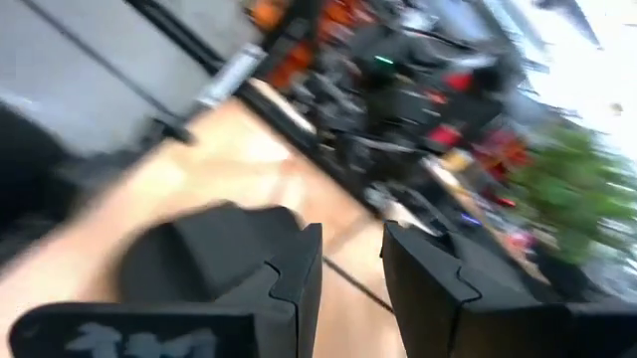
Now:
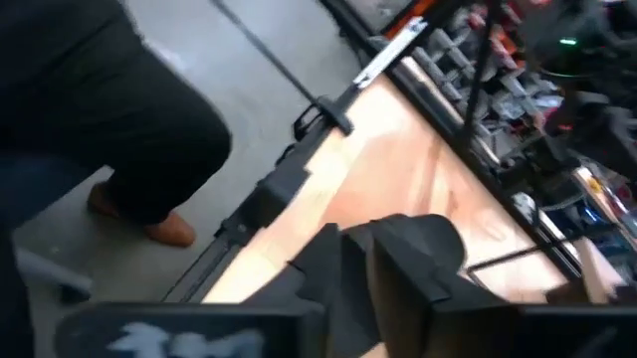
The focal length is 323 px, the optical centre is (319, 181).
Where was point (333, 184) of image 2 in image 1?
[167, 186]
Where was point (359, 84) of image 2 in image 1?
[206, 102]
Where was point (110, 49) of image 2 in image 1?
out of view
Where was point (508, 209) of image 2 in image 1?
[366, 208]
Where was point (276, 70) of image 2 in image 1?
[160, 111]
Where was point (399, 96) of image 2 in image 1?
[254, 116]
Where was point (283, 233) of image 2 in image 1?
[97, 227]
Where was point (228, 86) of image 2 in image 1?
[104, 128]
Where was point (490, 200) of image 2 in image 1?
[348, 200]
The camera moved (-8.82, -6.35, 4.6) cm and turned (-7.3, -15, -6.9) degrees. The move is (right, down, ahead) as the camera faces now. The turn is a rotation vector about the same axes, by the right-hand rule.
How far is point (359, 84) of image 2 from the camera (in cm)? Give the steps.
In image 1: (206, 102)
Lens distortion: small
Without the rotation = (206, 102) rotated by (7.3, 15, 6.9) degrees = (304, 54)
Parallax in x = 304 - 359 = -55 px
Pixels from centre = 304 - 319 = -15 px
Depth = (focal length · move right - pixels from centre · move ahead) / parallax = (323 · (-8.82) - (-15) · 4.6) / (-55) = (-2848.86 - (-69)) / (-55) = -2779.86 / (-55) = 50.5 cm
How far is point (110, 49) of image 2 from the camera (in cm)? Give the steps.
In image 1: out of view, so can't triangulate
Depth by eye ≈ 48.4 cm
